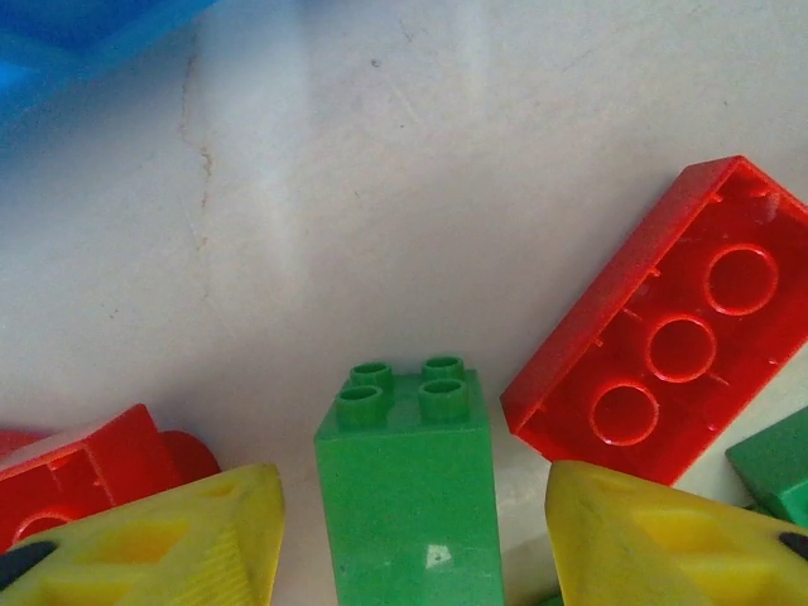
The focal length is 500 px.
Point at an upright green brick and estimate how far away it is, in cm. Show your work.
Pixel: (407, 475)
Opposite edges: (322, 493), (493, 479)
Span in pixels = √((493 − 322)² + (493 − 479)²) = 172 px
Real span ≈ 3.0 cm
Distance from the camera = focal length × real span ÷ span in pixels = 500 × 3.0 ÷ 172 = 8.7 cm
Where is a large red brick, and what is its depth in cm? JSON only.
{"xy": [668, 361], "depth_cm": 9.4}
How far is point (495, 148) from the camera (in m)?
0.107
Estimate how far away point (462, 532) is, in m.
0.085
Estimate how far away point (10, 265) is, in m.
0.120
